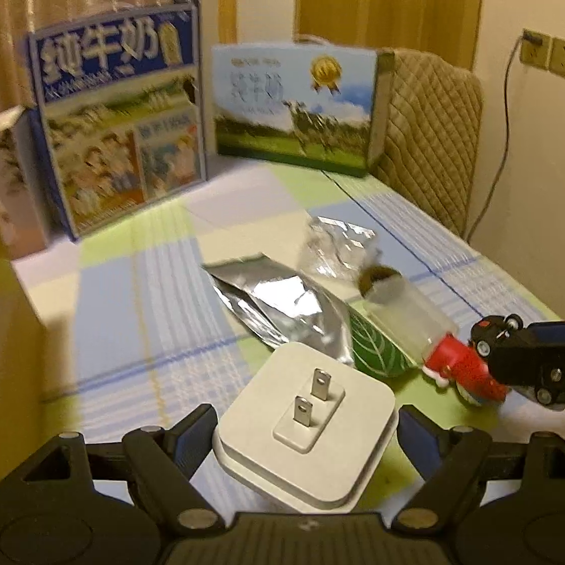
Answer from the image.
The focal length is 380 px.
the white plug at (308, 431) or the box at (294, 103) farther away ... The box
true width of the white plug at (308, 431) ... 5.7 centimeters
